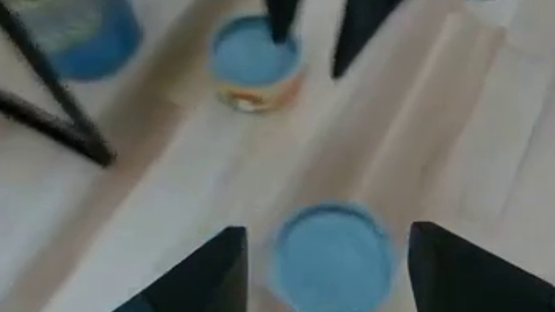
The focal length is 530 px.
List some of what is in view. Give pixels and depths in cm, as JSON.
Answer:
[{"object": "small orange can", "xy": [252, 63], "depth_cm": 36.9}]

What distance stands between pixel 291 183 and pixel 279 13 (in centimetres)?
11.6

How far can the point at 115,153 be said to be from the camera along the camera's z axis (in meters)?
0.370

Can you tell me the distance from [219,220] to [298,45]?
131 millimetres

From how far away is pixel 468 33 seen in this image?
16.16 inches

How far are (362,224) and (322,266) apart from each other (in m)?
0.031

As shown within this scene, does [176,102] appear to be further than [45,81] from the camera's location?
Yes

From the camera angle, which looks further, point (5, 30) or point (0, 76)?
point (0, 76)

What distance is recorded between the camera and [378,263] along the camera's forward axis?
27.4cm

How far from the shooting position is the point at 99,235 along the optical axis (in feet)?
1.123

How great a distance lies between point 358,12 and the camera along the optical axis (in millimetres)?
252

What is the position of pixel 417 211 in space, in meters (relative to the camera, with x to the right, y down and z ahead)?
(0.091, 0.036, 0.344)

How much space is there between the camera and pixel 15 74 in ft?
1.140

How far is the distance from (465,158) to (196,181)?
0.183 metres

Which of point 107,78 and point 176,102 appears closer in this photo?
point 107,78

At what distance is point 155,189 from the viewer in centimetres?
35.6

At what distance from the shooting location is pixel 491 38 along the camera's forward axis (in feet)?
1.339

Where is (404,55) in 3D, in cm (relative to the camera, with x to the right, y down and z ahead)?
(9.6, -7.7, 40.3)
